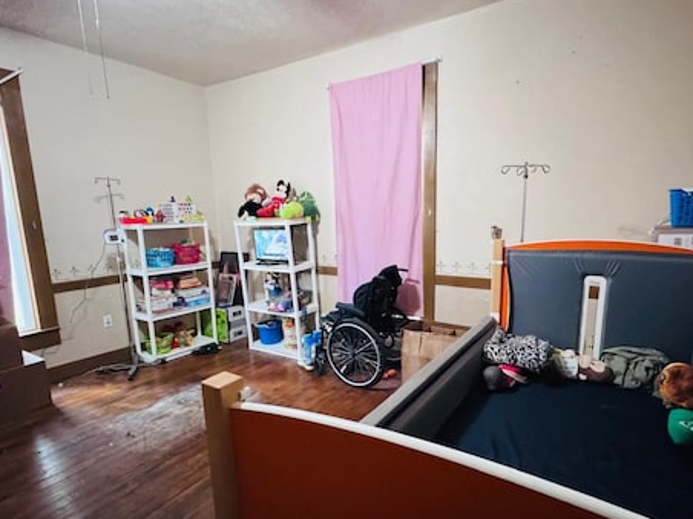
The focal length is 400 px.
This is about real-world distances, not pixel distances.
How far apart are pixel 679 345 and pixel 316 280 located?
105 inches

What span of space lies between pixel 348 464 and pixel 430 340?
2.06 meters

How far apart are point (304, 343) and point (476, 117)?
2120 mm

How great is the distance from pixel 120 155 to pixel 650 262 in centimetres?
381

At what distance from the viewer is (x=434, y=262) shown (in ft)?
10.0

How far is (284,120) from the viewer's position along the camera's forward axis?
3713 mm

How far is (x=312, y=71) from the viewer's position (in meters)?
3.51

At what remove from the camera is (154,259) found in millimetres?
3474

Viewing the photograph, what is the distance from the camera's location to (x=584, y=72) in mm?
2415

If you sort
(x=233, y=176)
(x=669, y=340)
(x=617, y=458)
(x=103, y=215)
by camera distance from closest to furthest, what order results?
(x=617, y=458) < (x=669, y=340) < (x=103, y=215) < (x=233, y=176)

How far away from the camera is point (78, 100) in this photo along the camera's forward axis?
325cm

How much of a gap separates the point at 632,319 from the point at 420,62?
7.15 feet

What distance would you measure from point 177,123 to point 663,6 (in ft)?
12.2

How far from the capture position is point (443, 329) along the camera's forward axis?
10.0ft

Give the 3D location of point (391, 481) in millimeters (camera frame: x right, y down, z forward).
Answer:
(78, 382, 658)

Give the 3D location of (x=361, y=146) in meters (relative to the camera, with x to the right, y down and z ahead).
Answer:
(0.12, -0.89, 3.26)

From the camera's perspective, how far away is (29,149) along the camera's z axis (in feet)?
9.81

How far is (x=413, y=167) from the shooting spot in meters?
3.04

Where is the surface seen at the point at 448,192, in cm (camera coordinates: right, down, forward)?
(75, -48, 294)

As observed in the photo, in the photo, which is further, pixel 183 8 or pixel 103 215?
pixel 103 215

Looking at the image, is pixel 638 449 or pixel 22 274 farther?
pixel 22 274

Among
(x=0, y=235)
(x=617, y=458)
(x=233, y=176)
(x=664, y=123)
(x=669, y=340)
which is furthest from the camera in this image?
(x=233, y=176)

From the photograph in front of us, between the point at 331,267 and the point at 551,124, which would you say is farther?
the point at 331,267
